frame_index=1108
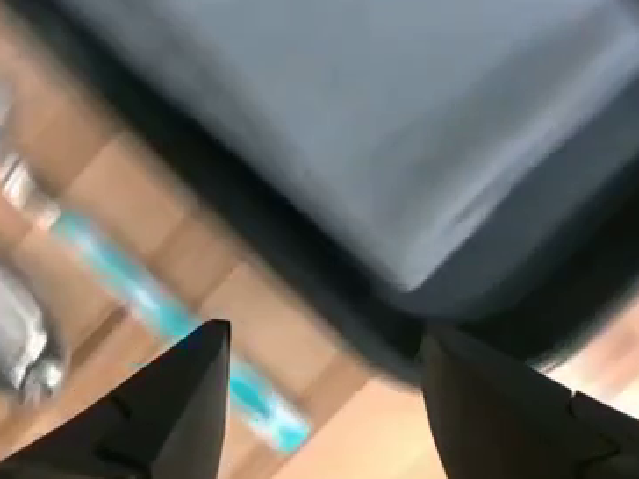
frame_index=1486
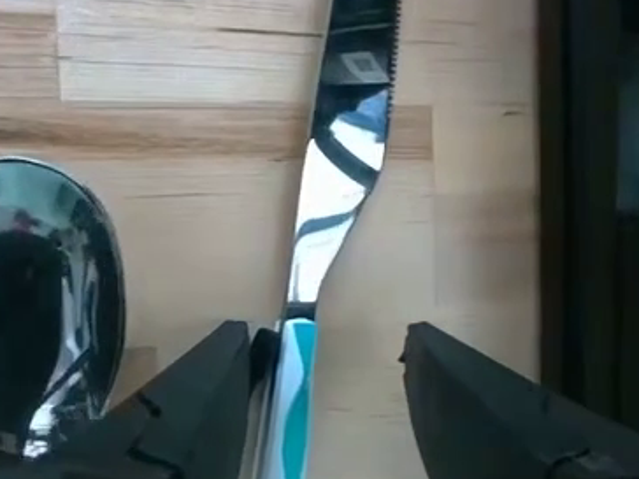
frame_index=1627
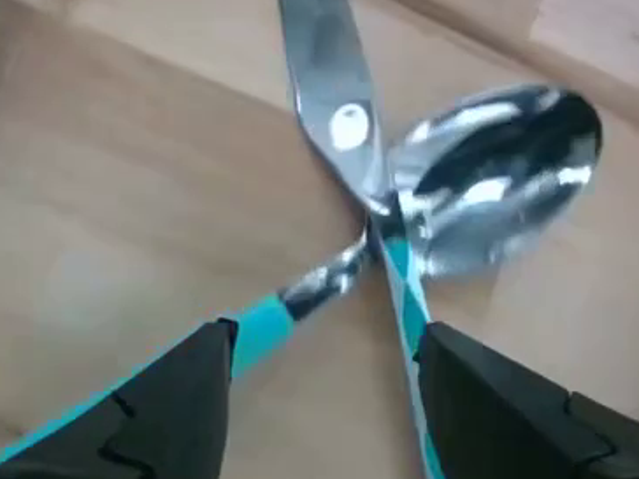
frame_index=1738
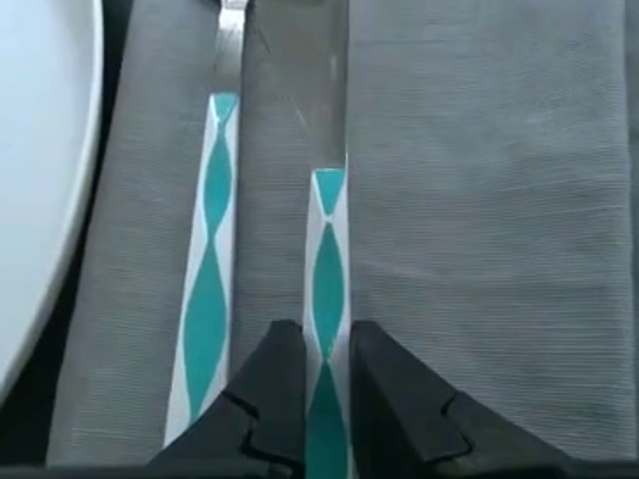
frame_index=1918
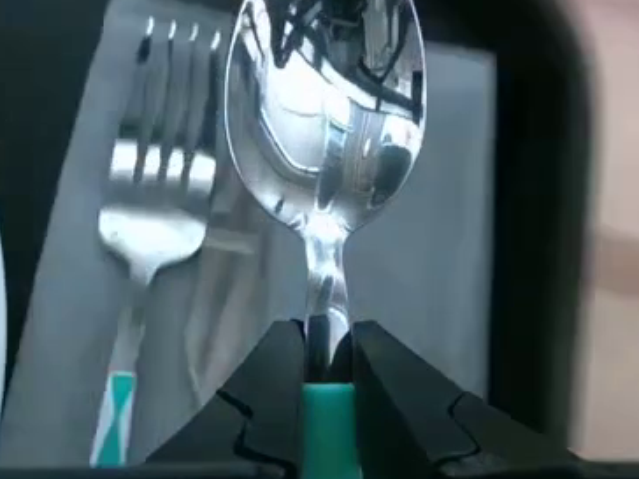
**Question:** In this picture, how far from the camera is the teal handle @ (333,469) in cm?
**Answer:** 9.6 cm

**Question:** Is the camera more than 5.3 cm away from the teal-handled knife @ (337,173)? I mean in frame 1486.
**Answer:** yes

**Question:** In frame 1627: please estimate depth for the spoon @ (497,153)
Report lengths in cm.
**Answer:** 14.2 cm

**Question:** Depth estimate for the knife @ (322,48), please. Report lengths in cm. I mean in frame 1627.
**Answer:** 14.2 cm

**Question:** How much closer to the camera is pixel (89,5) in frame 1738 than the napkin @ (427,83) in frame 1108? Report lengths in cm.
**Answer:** 5.3 cm

